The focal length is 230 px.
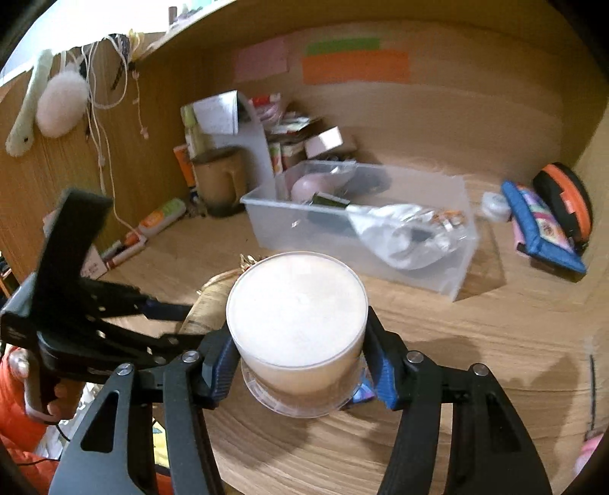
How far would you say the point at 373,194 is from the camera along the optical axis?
1.137ft

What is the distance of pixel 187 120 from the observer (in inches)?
14.46

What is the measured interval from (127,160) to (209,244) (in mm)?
263

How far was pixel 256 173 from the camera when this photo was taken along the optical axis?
0.415m

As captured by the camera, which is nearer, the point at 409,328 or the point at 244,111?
the point at 409,328

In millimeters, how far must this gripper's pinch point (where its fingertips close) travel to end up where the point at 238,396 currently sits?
95

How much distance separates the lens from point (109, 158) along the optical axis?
307 millimetres

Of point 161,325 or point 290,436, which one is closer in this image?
point 290,436

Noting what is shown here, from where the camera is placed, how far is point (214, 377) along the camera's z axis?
2.65 inches

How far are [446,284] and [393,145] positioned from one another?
0.299m

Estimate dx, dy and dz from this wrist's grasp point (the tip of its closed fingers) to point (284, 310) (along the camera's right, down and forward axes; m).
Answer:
(-0.007, -0.016, -0.045)

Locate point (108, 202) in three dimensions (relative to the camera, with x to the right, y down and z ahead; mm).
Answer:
(-99, -26, 90)

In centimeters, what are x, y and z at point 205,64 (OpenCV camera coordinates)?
(-24.4, -48.3, 42.1)

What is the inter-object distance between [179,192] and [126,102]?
0.828 ft

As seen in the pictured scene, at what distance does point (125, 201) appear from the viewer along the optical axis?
365 millimetres

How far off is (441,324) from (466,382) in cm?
14.4

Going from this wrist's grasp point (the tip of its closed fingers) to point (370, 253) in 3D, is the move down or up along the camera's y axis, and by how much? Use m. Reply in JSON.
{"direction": "up", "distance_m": 0.036}

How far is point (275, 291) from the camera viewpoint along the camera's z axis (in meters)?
0.090

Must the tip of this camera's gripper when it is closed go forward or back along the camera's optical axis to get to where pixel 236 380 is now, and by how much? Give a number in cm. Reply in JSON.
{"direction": "forward", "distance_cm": 3.9}

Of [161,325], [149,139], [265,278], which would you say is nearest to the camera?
[265,278]

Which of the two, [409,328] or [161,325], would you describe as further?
[161,325]

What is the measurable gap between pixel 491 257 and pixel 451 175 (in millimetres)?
193

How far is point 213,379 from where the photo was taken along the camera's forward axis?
67 millimetres

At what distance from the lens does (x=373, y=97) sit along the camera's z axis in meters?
0.345

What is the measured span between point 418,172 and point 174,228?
0.434 meters

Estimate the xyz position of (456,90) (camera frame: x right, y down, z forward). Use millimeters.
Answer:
(264, -277, 259)

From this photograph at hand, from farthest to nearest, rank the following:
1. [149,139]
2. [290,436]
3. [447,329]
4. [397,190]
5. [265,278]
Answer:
[149,139] > [397,190] > [447,329] > [290,436] > [265,278]
